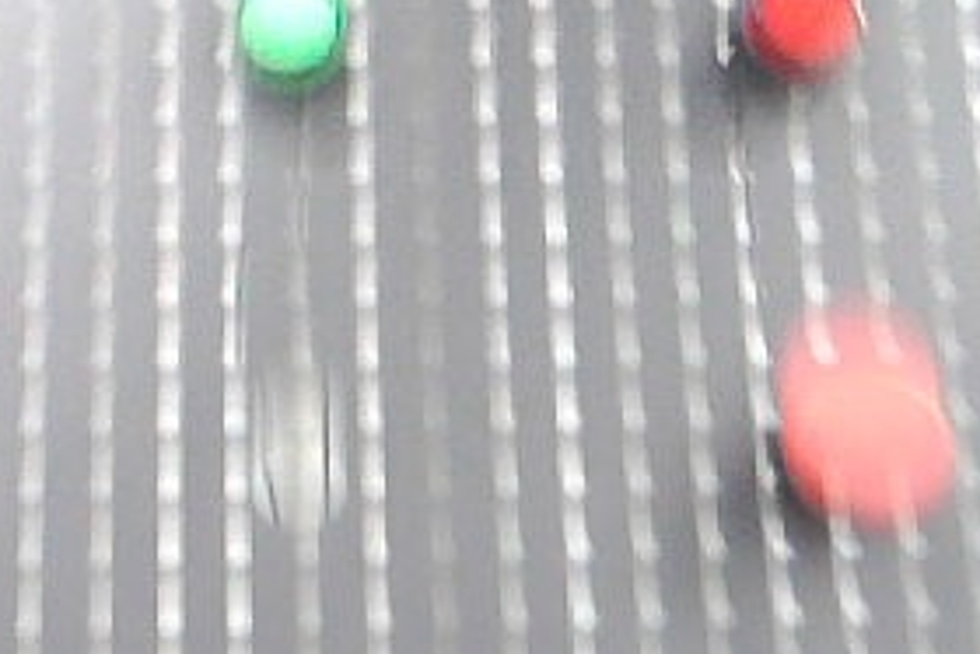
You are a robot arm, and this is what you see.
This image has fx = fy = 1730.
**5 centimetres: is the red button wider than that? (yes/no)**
no

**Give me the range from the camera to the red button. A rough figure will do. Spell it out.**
thirty-seven centimetres

